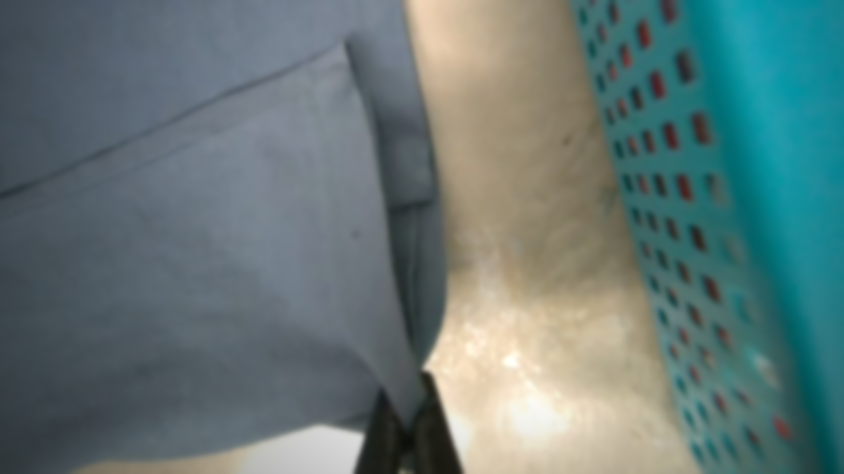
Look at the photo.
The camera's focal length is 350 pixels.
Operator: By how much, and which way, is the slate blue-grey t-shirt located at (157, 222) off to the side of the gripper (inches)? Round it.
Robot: 4 inches to the left
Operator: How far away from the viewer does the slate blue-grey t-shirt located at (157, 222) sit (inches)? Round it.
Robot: approximately 5 inches
